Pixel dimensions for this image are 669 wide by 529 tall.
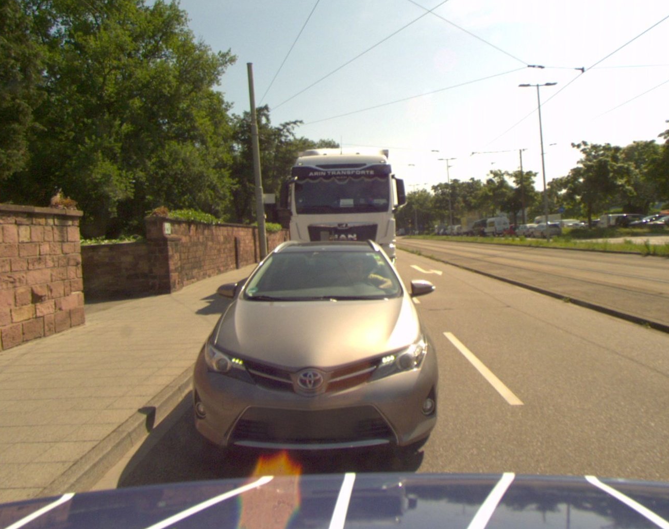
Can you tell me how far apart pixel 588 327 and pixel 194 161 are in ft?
85.3

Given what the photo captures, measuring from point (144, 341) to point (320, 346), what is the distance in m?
5.22

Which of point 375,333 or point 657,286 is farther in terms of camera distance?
point 657,286

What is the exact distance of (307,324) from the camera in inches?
142

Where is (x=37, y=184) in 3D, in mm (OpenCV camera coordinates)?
(-20302, -5530, 32704)

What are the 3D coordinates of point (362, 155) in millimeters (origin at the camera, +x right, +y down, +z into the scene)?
(722, -2723, 11534)

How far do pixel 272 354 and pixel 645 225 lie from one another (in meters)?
53.0

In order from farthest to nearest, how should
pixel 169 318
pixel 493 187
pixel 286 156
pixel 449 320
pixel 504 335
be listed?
1. pixel 493 187
2. pixel 286 156
3. pixel 169 318
4. pixel 449 320
5. pixel 504 335

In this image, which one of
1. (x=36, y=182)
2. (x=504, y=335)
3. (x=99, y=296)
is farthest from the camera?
(x=36, y=182)

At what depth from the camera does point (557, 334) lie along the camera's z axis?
23.8 feet

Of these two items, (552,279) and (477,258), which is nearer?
(552,279)

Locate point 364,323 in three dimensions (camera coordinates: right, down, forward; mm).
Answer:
(248, 459, 3769)

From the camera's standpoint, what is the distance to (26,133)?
14877 millimetres

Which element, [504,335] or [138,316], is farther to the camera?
[138,316]

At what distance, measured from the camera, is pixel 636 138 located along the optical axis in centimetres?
7344

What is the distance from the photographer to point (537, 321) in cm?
823

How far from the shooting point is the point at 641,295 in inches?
389

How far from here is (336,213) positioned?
10.7 meters

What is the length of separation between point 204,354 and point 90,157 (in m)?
24.3

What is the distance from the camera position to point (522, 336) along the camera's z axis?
7174mm

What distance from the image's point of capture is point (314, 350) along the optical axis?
130 inches

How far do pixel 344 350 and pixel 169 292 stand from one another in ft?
34.2

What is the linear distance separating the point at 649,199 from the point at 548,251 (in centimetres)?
6185
